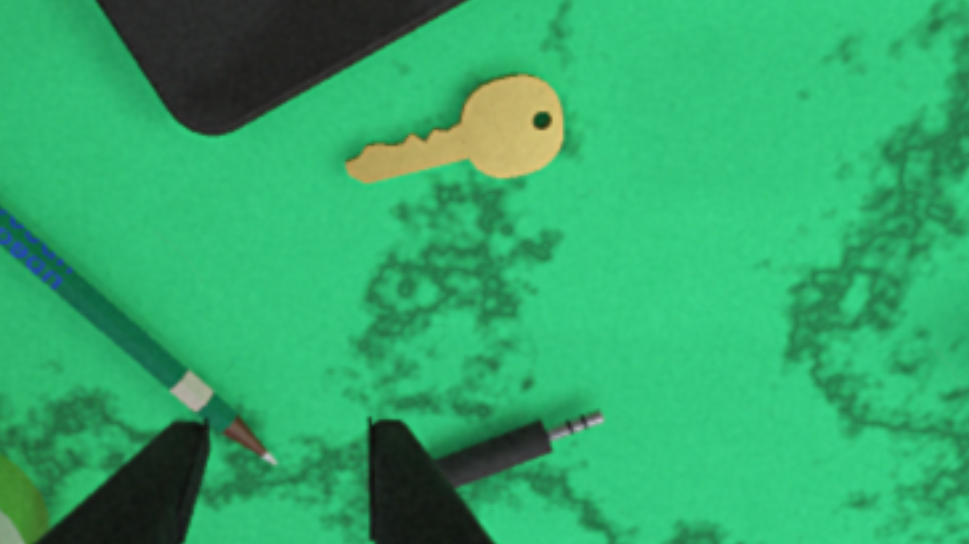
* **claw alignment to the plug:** 5 cm right, then 4 cm down
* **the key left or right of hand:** right
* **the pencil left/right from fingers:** 5 cm left
